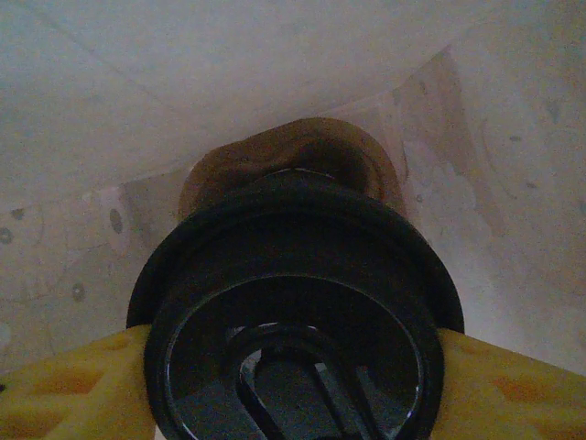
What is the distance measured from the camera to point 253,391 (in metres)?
0.082

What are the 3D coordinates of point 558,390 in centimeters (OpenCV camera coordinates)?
(5.0, 3.2, 6.7)

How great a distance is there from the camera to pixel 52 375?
7.0 cm

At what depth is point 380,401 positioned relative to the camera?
0.265 ft

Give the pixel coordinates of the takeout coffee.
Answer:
(293, 165)

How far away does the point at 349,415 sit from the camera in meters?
0.082

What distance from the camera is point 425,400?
79 mm

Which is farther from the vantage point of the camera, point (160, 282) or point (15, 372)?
point (160, 282)

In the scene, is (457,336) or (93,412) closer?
(93,412)

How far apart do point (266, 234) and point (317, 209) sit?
14 mm

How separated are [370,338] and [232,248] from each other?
0.120ft

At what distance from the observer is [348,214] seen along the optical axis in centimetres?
8.8

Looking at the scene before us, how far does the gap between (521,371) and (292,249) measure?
5.1 cm

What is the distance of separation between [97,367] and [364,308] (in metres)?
0.056

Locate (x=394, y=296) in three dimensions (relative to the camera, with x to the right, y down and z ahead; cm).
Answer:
(2.2, 1.6, 7.5)

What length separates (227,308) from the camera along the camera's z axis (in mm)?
79

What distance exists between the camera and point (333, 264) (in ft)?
0.242

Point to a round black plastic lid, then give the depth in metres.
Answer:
(293, 302), 0.079 metres
